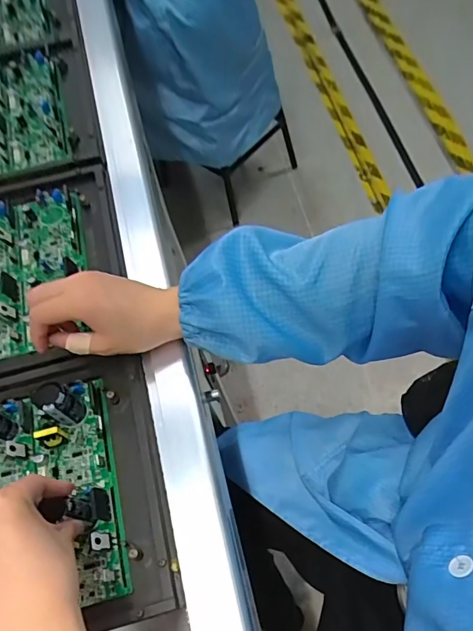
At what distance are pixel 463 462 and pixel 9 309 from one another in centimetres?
48.7

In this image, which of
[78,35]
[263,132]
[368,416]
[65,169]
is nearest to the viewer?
[368,416]

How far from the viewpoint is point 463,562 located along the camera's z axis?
0.285 meters

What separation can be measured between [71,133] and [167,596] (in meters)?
0.602

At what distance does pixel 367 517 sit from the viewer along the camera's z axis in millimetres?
448

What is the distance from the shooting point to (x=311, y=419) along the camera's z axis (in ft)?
2.084

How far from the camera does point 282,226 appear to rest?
1724 mm

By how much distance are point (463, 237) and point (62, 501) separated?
15.18 inches

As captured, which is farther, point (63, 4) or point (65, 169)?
point (63, 4)

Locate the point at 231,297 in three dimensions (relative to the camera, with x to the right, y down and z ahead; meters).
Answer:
(0.000, -0.008, 0.426)

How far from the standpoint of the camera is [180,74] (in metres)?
1.321

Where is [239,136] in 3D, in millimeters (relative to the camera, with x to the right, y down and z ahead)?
(34, -476, 1516)

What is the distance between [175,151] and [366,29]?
1.454m

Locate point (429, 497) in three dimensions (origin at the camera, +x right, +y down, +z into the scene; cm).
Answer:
(18.2, 17.0, 36.3)

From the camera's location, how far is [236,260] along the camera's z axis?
442mm

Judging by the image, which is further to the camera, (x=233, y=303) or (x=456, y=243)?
(x=233, y=303)

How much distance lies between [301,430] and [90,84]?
571mm

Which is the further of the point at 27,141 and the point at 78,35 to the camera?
the point at 78,35

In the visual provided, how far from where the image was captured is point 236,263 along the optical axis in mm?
441

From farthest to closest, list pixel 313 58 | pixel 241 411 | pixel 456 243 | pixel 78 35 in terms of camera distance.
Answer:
pixel 313 58 → pixel 241 411 → pixel 78 35 → pixel 456 243

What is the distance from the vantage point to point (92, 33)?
0.831 metres

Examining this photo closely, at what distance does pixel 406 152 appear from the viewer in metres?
1.855

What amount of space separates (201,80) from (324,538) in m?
1.205
